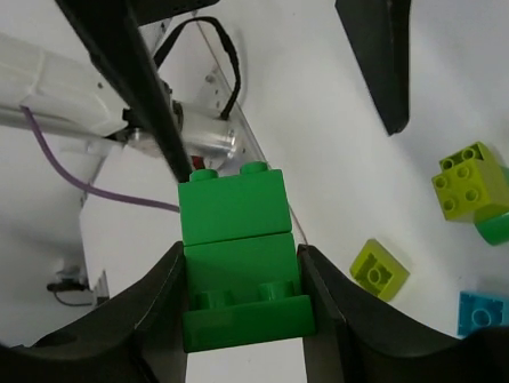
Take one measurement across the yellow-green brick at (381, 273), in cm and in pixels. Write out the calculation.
True size ≈ 4.3 cm
Edges: (358, 254), (398, 288)
Apparent size = √((398 - 358)² + (288 - 254)²) = 52 px
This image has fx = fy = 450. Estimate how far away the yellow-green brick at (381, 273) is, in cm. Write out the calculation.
Distance = focal length · true size / apparent size = 450 · 4.3 / 52 = 37.2 cm
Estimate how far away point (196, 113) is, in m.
0.566
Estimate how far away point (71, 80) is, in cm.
45.0
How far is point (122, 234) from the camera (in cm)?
89.5
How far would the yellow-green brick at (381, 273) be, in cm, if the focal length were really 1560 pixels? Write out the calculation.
Distance = focal length · true size / apparent size = 1560 · 4.3 / 52 = 129.0 cm
